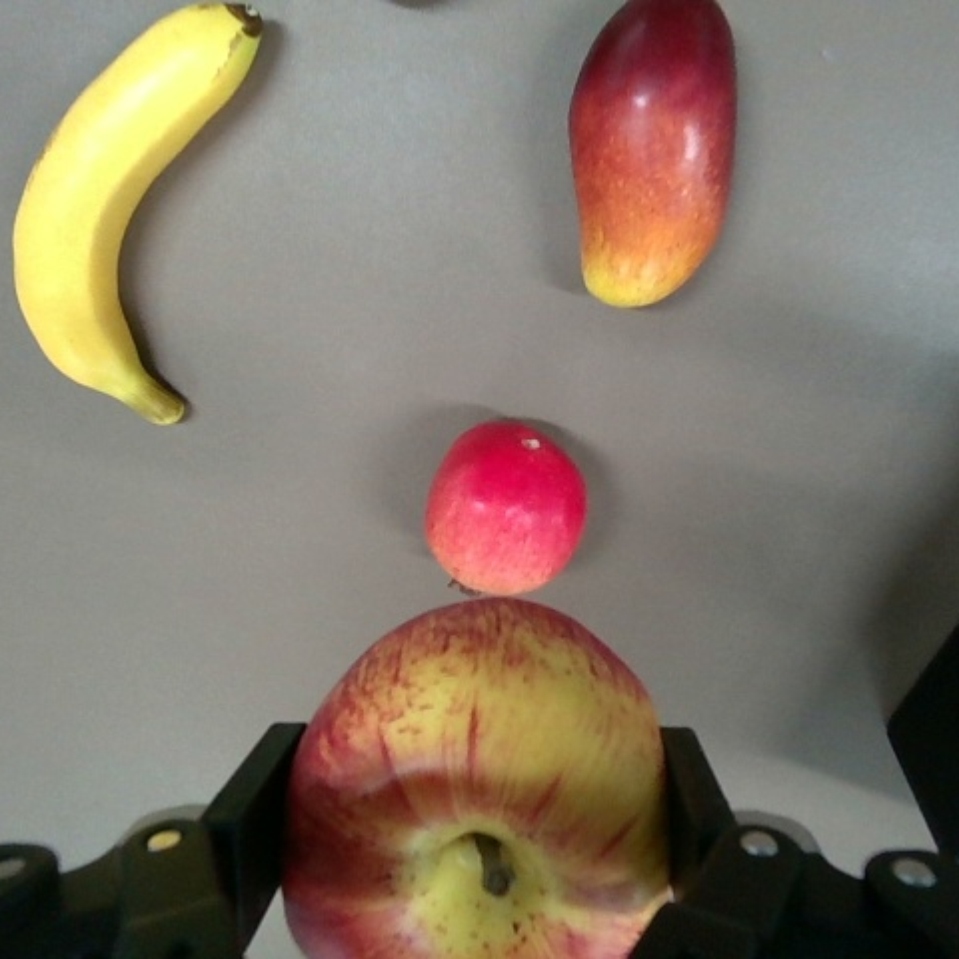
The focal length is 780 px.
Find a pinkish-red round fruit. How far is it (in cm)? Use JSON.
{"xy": [508, 490], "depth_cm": 33.6}
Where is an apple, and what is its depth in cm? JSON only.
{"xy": [476, 788], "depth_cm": 12.7}
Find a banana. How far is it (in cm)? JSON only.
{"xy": [148, 104], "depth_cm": 31.4}
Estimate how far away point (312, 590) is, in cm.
43.2
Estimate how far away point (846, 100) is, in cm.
33.6
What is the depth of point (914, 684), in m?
0.44
